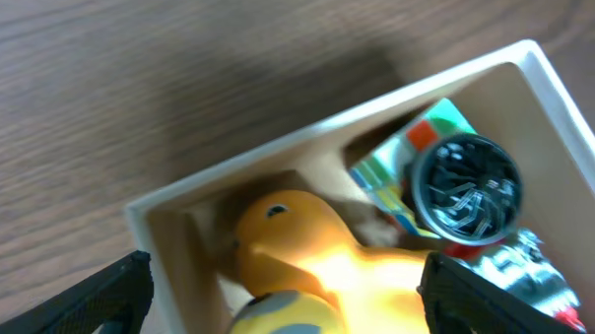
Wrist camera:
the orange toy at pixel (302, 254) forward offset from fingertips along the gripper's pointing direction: 4.6 centimetres.
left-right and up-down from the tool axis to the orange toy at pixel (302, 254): Right: 1.1 centimetres; down: 3.7 centimetres.
